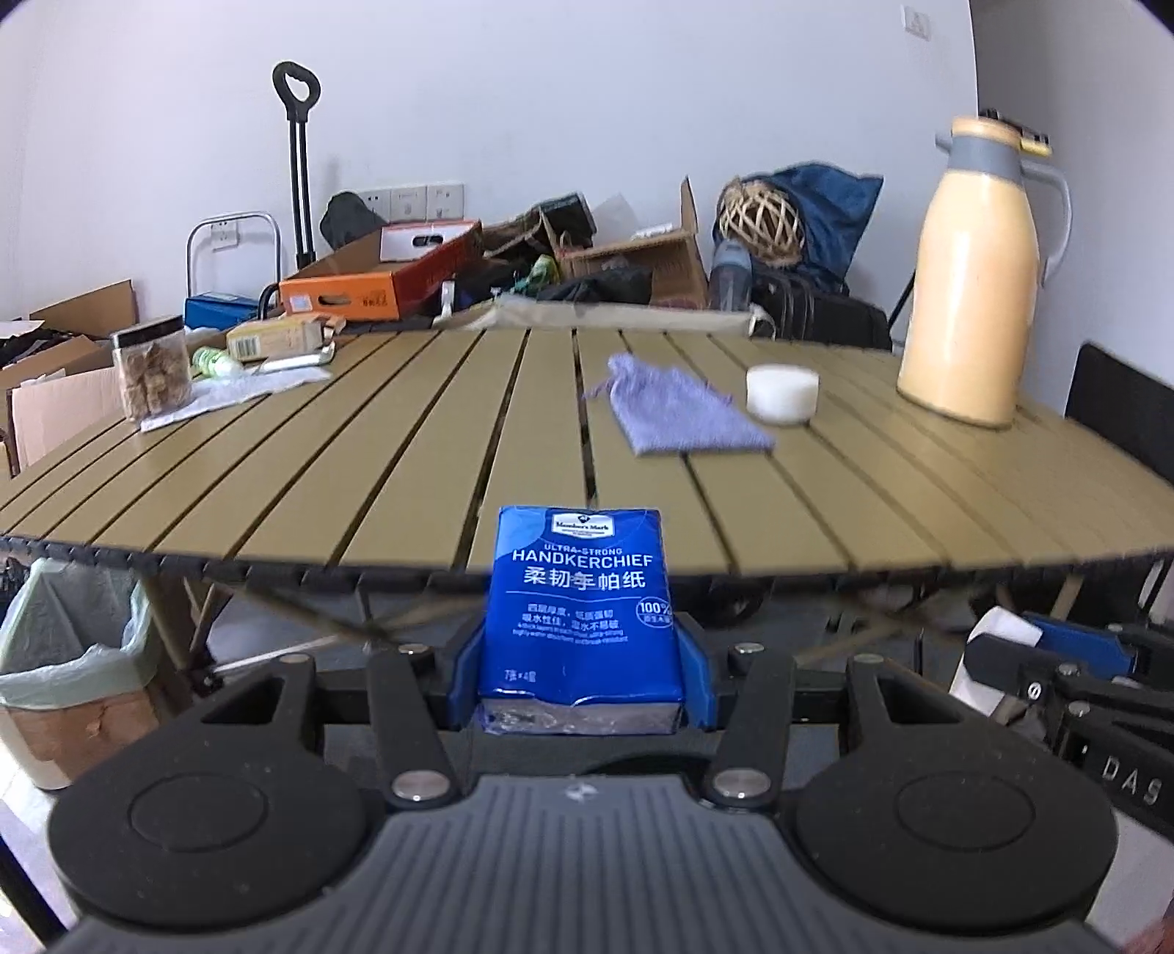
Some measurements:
(1) What's the distance to the small box near x=279, y=337 from the camera position, in millimetres?
Solution: 584 mm.
(2) What is the depth value of the yellow thermos jug near x=969, y=286, in millimetres?
Solution: 397 mm.
(3) Which lies at the greater depth: the white round tub near x=782, y=392 or the blue handkerchief tissue pack near x=584, y=609?
Solution: The white round tub.
(4) What's the actual width across the blue handkerchief tissue pack near x=584, y=609, in millimetres?
Solution: 49 mm.
(5) The purple cloth pouch near x=679, y=407 or the slatted tan table near x=441, y=455, which one's closer?
Solution: The slatted tan table.
